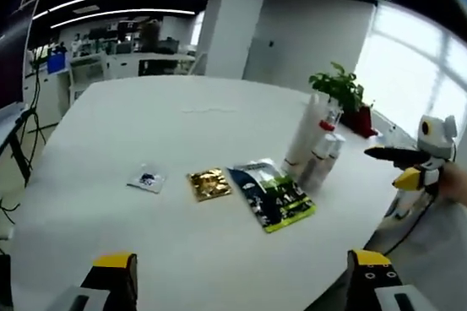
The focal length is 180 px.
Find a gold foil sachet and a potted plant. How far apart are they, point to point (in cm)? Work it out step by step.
Gold foil sachet: pixel (209, 184), depth ~ 30.5 cm
Potted plant: pixel (340, 87), depth ~ 82.5 cm
Offset in the image plane ~ 81.5 cm
Depth offset = 82.5 - 30.5 = 52.0 cm
Distance = sqrt(offset in the image plane**2 + depth offset**2) = sqrt(81.5**2 + 52.0**2) = 96.7 cm
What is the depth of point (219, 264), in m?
0.202
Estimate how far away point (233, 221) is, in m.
0.258
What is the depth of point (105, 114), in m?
0.416
